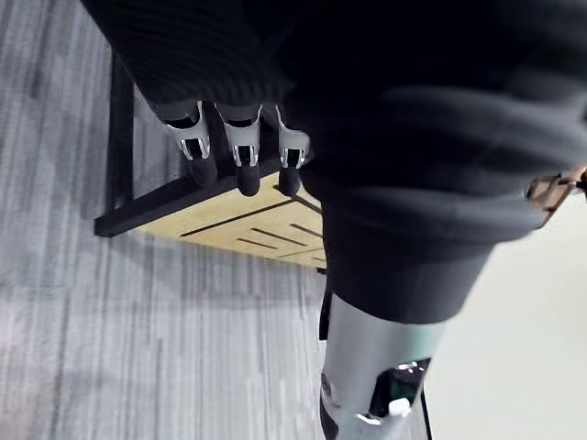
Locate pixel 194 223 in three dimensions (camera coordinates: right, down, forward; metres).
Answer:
(-0.235, -0.014, 0.613)

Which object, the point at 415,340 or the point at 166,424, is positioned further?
the point at 166,424

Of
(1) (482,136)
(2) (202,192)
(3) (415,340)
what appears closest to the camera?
(1) (482,136)

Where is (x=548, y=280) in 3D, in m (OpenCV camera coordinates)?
(1.320, 0.268, 1.478)

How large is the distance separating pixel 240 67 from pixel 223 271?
83.6 cm

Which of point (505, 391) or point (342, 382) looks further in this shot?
point (505, 391)

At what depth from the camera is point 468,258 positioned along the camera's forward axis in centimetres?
8.6

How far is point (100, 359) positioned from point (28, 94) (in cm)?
53.9

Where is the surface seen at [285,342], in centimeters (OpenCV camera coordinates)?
(-5.6, 41.5, 102.1)

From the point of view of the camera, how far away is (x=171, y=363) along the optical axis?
2.202 ft

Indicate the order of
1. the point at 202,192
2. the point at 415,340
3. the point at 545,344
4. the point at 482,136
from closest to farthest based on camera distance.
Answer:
the point at 482,136
the point at 415,340
the point at 202,192
the point at 545,344

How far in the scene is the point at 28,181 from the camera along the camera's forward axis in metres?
0.513

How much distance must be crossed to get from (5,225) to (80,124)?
0.847 ft

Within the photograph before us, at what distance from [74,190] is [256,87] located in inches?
26.76

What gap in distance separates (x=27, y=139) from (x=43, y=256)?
224 mm

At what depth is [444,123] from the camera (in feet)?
0.205

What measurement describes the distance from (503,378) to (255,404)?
4.893 feet

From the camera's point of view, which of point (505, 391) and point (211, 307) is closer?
point (211, 307)

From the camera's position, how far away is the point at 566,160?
0.068 meters

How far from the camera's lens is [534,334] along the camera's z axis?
149.5 cm

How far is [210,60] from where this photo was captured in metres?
0.063

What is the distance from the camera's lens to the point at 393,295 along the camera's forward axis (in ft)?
0.277

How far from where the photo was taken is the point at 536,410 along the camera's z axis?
1.450m
